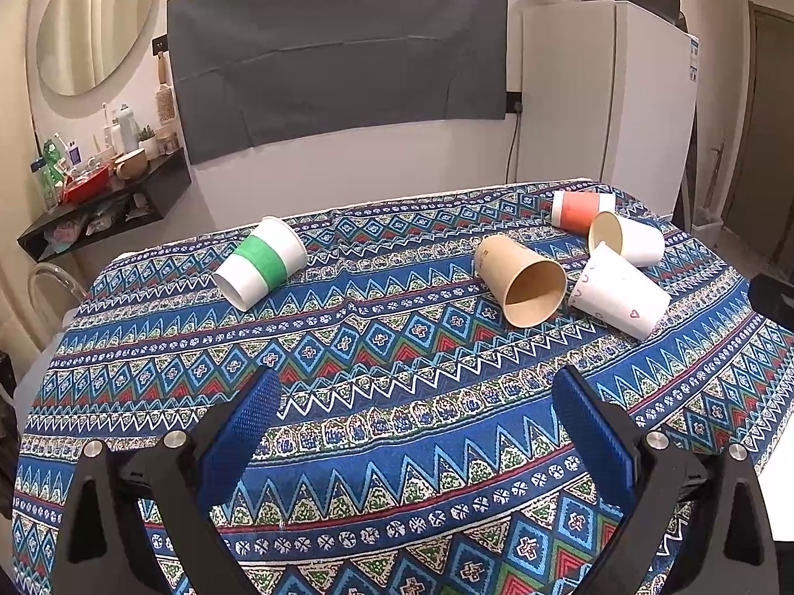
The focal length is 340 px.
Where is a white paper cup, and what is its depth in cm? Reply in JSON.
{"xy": [611, 289], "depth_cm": 27.1}
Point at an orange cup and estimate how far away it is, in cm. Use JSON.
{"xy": [575, 209], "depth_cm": 42.5}
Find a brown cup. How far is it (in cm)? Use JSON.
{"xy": [529, 284], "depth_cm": 33.0}
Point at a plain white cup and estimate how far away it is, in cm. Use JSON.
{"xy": [639, 242], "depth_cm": 34.0}
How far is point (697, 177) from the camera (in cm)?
144.7
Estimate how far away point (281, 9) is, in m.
0.74
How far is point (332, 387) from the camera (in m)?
0.25
